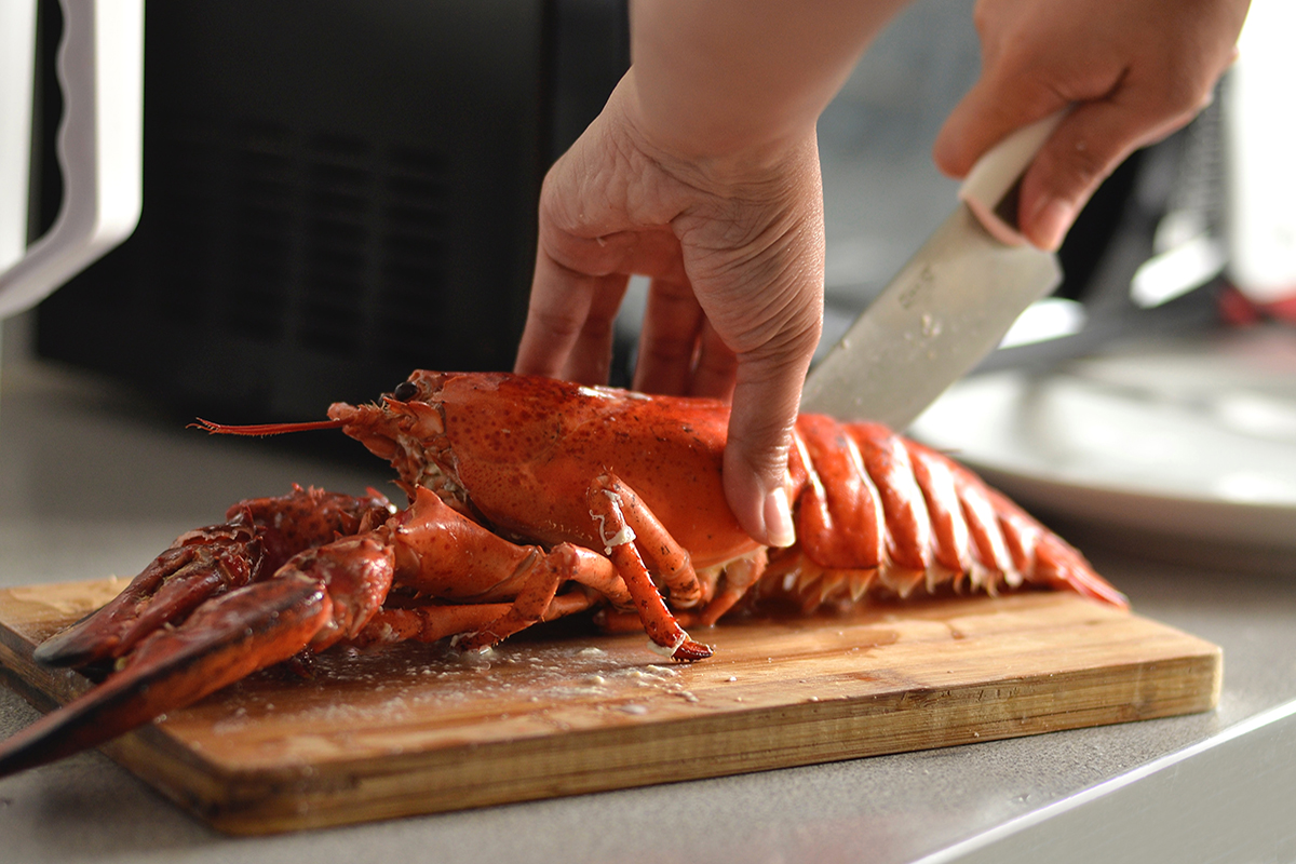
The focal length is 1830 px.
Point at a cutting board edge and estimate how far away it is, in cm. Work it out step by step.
Position in the image: (577, 779)
Opposite edges: (142, 779), (1214, 693)
Apparent span = √((1214 - 142)² + (779 - 693)²) = 1075 px
Physical span ≈ 31.5 cm
Distance from the camera = focal length · physical span / apparent span = 1830 · 31.5 / 1075 = 53.6 cm
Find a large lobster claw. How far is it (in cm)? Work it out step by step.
Position in the image: (212, 569)
Opposite edges: (38, 660), (372, 491)
Apparent span = √((372 - 38)² + (660 - 491)²) = 374 px
Physical span ≈ 12.0 cm
Distance from the camera = focal length · physical span / apparent span = 1830 · 12.0 / 374 = 58.7 cm
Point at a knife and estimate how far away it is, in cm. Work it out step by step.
Position in the image: (941, 299)
Opposite edges: (850, 419), (1063, 110)
Apparent span = √((1063 - 850)² + (419 - 110)²) = 375 px
Physical span ≈ 15.4 cm
Distance from the camera = focal length · physical span / apparent span = 1830 · 15.4 / 375 = 75.2 cm
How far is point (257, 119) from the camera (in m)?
0.841
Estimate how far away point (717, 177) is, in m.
0.575
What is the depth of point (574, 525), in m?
0.645
